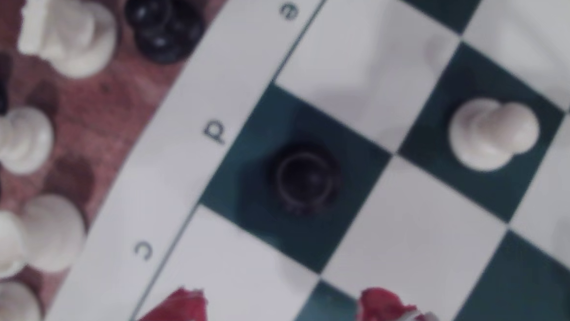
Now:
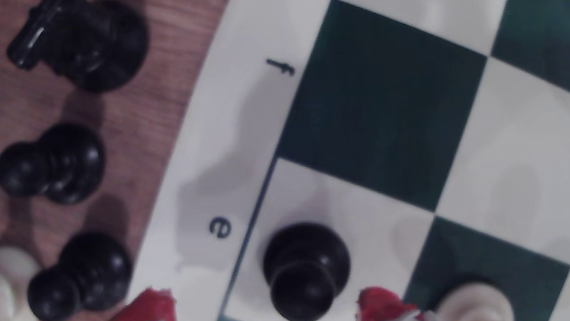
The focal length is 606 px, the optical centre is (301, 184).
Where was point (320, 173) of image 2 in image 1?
out of view
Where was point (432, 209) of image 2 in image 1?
[461, 39]
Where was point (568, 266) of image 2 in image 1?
[564, 117]
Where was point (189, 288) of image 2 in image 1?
[251, 61]
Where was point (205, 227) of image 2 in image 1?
[278, 14]
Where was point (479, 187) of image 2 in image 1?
[499, 32]
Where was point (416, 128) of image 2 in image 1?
out of view
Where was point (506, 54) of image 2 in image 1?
out of view
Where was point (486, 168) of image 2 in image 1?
[506, 20]
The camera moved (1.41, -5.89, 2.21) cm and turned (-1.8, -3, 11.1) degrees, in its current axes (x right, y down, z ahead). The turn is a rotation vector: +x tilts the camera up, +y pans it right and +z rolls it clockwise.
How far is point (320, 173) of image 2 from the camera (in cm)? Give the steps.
Match in image 1: out of view, so can't triangulate
Estimated depth ≈ 13.1 cm
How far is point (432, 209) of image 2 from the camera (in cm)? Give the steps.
Match in image 1: (461, 39)
Lens distortion: too large to triangulate
Estimated depth ≈ 13.0 cm
